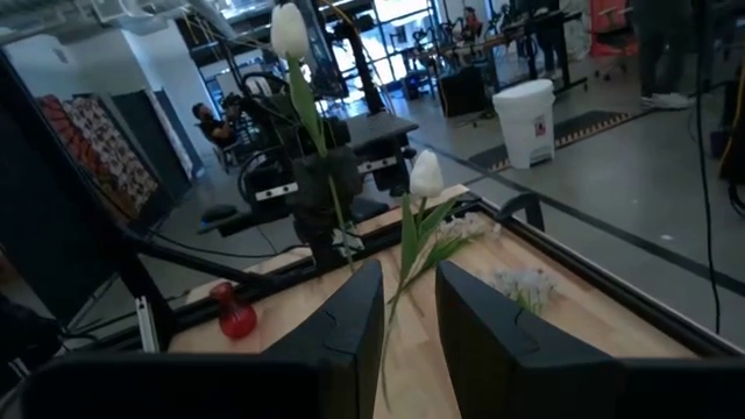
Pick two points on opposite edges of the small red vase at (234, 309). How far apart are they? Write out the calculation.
Actual size: about 10.6 cm
Edges: (225, 283), (244, 337)
Size in pixels = sqrt((244 - 225)^2 + (337 - 283)^2) = 57 px
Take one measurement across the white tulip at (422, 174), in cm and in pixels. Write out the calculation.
Actual size: about 2.7 cm
Edges: (411, 174), (441, 174)
Size in pixels = 441 - 411 = 30 px
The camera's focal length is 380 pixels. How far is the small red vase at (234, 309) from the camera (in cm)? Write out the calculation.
Distance = focal length * actual size / size in pixels = 380 * 10.6 / 57 = 70.7 cm
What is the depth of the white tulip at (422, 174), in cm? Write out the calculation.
Distance = focal length * actual size / size in pixels = 380 * 2.7 / 30 = 34.2 cm
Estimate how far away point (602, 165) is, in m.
2.65
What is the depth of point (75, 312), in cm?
307.9
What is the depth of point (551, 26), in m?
4.11
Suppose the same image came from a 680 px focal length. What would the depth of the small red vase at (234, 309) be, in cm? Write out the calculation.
Distance = focal length * actual size / size in pixels = 680 * 10.6 / 57 = 126.5 cm
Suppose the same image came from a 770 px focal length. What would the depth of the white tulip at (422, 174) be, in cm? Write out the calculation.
Distance = focal length * actual size / size in pixels = 770 * 2.7 / 30 = 69.3 cm
